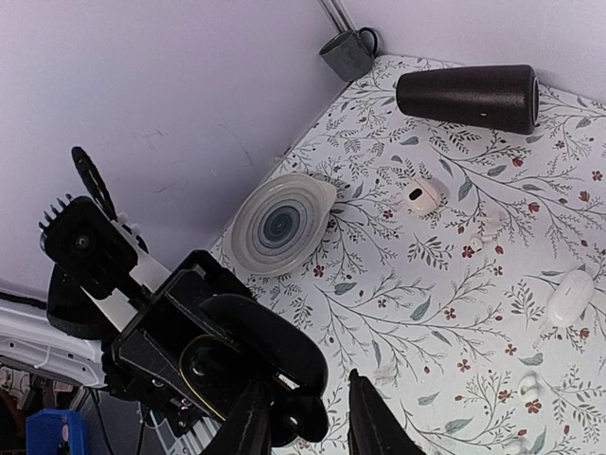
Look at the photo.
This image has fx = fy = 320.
Operator: If this photo were flipped left to right, which half would the black cone near (469,97) appear in, left or right?
A. left
B. right
Robot: A. left
Operator: If the open lid near (275,346) and the black cone near (469,97) were packed into a tray keeping their left-to-right order from the photo, which end would the open lid near (275,346) go in, left or right?
A. right
B. left
Robot: B. left
Operator: If we cropped this photo down to only its right half, would the part of the open white case near (422,195) still be in it?
A. yes
B. no
Robot: A. yes
Operator: Would the test x < width / 2 evaluate to true for the white oval case near (571,299)?
A. no
B. yes
Robot: A. no
